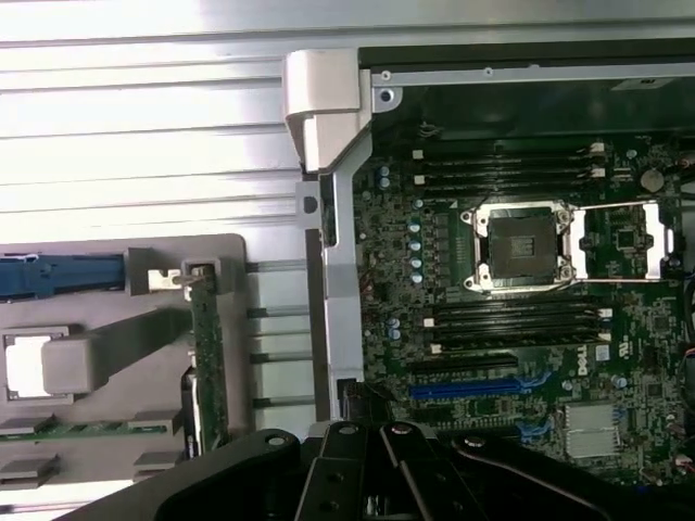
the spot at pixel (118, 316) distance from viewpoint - 36.4 cm
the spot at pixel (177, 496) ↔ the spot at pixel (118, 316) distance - 32.9 cm
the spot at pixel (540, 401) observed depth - 36.4 cm
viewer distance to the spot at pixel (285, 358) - 37.6 cm
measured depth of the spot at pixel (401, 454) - 9.6 cm
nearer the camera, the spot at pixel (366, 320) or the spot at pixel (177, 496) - the spot at pixel (177, 496)
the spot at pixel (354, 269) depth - 21.7 cm
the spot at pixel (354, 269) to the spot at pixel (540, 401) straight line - 24.7 cm
